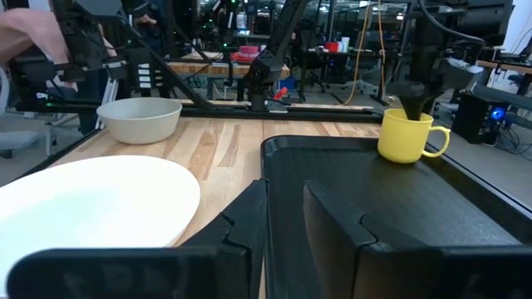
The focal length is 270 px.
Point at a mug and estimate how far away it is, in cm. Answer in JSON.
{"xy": [403, 137], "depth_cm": 50.7}
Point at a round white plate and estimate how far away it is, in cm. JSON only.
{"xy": [117, 202], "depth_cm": 37.4}
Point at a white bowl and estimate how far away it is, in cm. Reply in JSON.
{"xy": [139, 119], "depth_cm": 50.4}
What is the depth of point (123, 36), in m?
0.660
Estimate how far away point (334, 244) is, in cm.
7.1
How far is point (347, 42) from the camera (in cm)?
351.1
